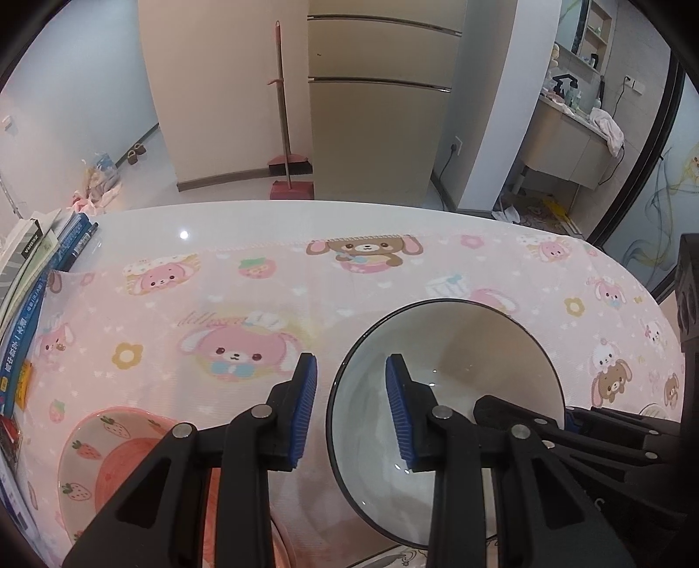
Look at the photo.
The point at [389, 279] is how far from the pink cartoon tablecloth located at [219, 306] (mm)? 133 millimeters or so.
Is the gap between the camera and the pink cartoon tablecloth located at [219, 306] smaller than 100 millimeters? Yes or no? no
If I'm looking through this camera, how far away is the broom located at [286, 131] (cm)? Estimated at 106.6 centimeters.
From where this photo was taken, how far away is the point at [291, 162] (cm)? Somewhere near 121.8 centimeters.
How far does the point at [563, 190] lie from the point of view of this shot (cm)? The depth is 156.4 centimeters.
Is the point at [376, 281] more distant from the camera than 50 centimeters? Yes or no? no
